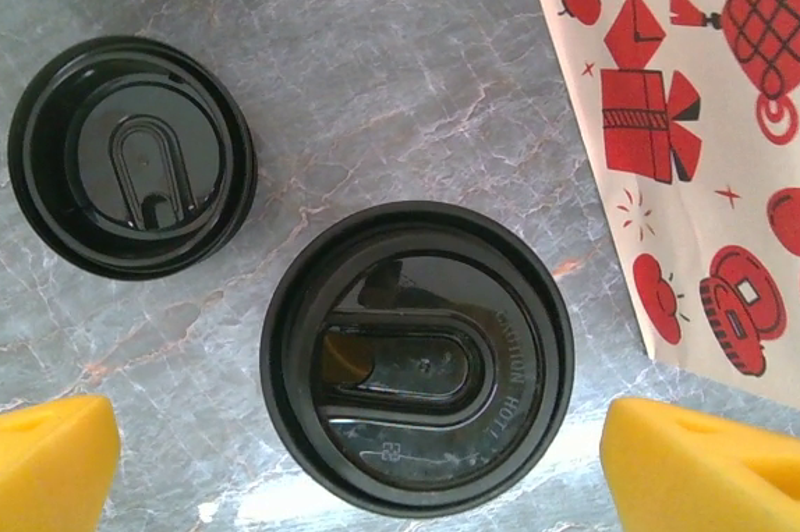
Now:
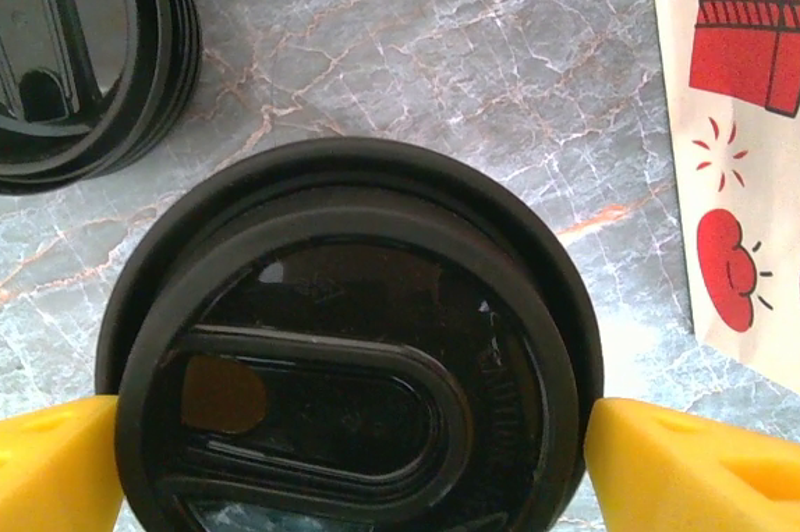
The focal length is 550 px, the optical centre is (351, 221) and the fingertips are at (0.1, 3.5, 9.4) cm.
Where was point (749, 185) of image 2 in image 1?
[657, 234]
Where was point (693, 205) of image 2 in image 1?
[626, 253]
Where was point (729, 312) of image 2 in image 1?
[665, 330]
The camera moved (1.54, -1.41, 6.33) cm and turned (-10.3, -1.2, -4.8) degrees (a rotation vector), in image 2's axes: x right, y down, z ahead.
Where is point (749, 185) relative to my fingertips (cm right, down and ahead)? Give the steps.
In image 1: (657, 234)
Lens distortion: small
Corrected for the turn = (657, 234) rotated by (10.3, 1.2, 4.8) degrees = (677, 161)
Shift in x = 677 - 749 = -72 px
Pixels from centre = 677 - 351 = 326 px
Depth = (focal length * move right - pixels from centre * move ahead) / shift = (550 * 1.54 - 326 * 6.33) / (-72) = (847 - 2063.58) / (-72) = -1216.58 / (-72) = 16.9 cm
Right of the camera = (x - centre x) * depth / focal length = (749 - 351) * 16.9 / 550 = 12.2 cm
Down from the camera = (y - centre y) * depth / focal length = (185 - 221) * 16.9 / 550 = -1.1 cm
From the fingertips = (right, down, depth) - fingertips = (12.2, -1.1, 16.9) - (0.1, 3.5, 9.4) = (12.1, -4.6, 7.5) cm
Would closing now pinch that exact spot? no
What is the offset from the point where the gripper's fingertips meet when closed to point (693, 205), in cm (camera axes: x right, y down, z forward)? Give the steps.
In image 1: (626, 253)
Lens distortion: small
Corrected for the turn = (626, 253) rotated by (10.3, 1.2, 4.8) degrees = (642, 177)
Shift in x = 642 - 693 = -51 px
Pixels from centre = 642 - 351 = 291 px
Depth = (focal length * move right - pixels from centre * move ahead) / shift = (550 * 1.54 - 291 * 6.33) / (-51) = (847 - 1842.03) / (-51) = -995.03 / (-51) = 19.5 cm
Right of the camera ≈ 12.3 cm
Down from the camera ≈ -0.6 cm
From the fingertips = (right, down, depth) - fingertips = (12.3, -0.6, 19.5) - (0.1, 3.5, 9.4) = (12.2, -4.1, 10.1) cm
Would closing now pinch that exact spot? no
